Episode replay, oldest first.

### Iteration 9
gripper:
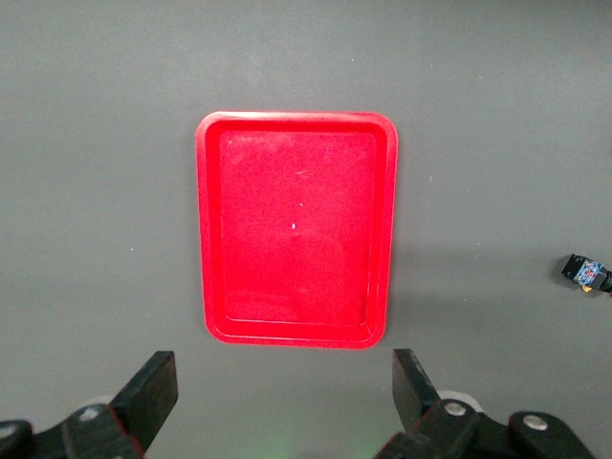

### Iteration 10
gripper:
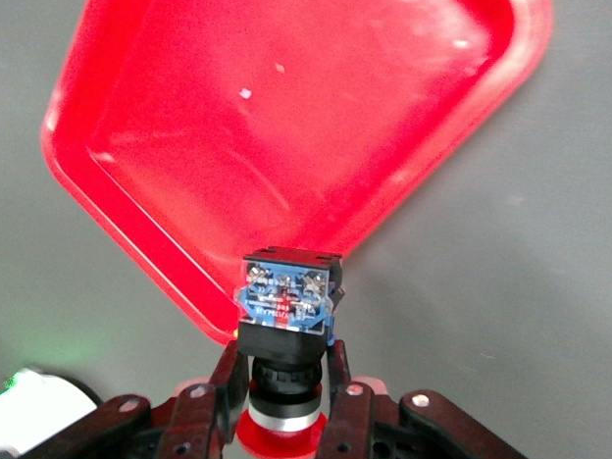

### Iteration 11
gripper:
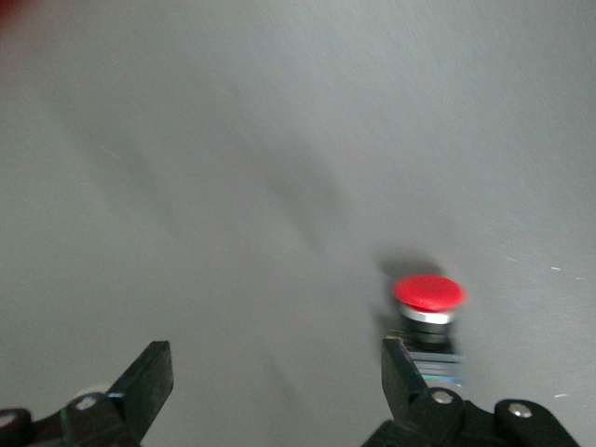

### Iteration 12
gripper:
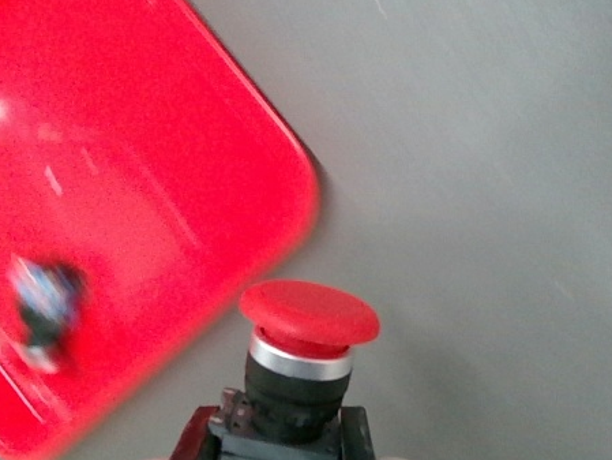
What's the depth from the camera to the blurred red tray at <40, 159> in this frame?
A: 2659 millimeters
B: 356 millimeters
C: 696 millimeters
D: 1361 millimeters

B: 356 millimeters

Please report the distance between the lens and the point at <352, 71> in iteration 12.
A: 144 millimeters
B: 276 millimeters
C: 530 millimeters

B: 276 millimeters

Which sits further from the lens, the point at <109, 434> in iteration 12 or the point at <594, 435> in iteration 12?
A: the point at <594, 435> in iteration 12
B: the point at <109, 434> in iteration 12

B: the point at <109, 434> in iteration 12

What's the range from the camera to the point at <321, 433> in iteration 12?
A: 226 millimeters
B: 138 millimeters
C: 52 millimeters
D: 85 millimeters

B: 138 millimeters

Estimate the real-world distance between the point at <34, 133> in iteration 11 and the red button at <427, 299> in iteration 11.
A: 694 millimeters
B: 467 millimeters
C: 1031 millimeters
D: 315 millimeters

D: 315 millimeters

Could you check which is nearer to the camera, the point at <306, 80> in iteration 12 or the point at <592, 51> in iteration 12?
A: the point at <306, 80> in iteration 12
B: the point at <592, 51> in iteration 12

B: the point at <592, 51> in iteration 12

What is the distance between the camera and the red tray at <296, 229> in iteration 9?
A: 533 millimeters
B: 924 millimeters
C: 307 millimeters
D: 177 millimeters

A: 533 millimeters

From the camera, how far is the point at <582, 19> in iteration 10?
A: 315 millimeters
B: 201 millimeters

B: 201 millimeters

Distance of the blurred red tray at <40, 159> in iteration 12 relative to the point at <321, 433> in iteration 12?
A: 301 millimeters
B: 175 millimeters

A: 301 millimeters

